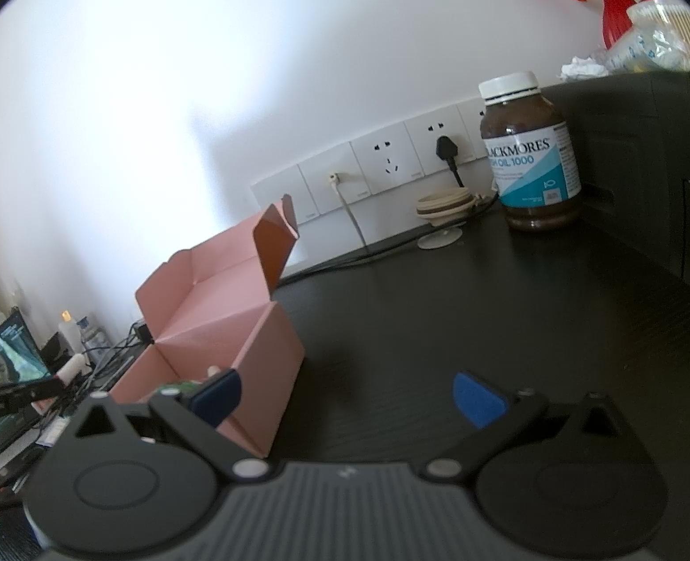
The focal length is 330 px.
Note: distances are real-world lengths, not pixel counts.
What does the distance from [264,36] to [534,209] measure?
18.18 inches

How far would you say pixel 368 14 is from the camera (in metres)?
0.375

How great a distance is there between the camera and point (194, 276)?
411mm

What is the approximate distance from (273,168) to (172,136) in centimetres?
20.5

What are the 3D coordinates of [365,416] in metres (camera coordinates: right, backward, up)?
(0.013, -0.192, -0.085)

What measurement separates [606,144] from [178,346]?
503mm

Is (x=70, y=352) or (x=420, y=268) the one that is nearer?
(x=420, y=268)

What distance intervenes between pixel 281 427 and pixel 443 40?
532 millimetres

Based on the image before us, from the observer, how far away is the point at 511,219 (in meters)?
0.327

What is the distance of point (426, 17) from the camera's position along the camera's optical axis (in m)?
0.366

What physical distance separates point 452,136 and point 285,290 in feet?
1.105

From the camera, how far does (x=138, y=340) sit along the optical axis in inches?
23.20

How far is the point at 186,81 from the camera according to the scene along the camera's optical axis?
43.7 cm

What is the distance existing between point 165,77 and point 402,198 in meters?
0.470

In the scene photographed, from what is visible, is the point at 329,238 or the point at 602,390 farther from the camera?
the point at 329,238

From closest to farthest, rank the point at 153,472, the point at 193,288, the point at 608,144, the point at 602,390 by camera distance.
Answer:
the point at 153,472 < the point at 602,390 < the point at 608,144 < the point at 193,288

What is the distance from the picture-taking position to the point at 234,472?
0.176 ft

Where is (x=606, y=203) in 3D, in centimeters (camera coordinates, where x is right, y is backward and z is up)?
(28.5, -26.6, 8.8)

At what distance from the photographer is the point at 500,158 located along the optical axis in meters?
0.291

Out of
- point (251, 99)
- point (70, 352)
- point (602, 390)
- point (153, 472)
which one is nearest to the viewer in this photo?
point (153, 472)

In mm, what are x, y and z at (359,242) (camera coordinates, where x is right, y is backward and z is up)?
(23, -516, 60)

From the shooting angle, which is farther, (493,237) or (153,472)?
(493,237)

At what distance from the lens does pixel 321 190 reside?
491 mm
